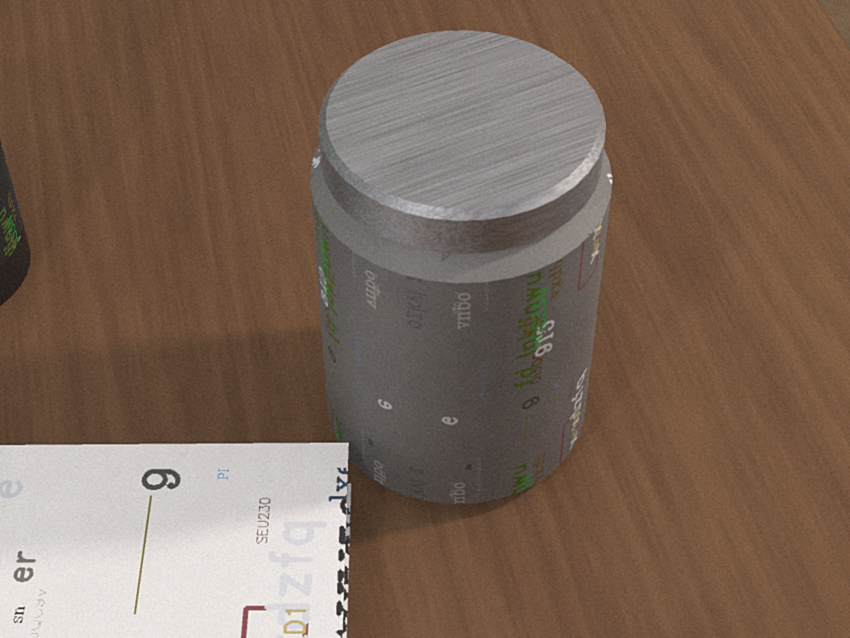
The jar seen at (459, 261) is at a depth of 37.1 cm.
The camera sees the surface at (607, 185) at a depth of 39.2 cm.
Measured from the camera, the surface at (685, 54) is 58.7 cm away.
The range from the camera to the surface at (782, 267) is 51.1 cm.
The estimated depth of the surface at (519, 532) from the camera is 44.0 cm.
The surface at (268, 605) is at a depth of 40.0 cm.
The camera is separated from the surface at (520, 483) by 44.0 cm.
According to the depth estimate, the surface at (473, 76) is 39.3 cm from the camera.
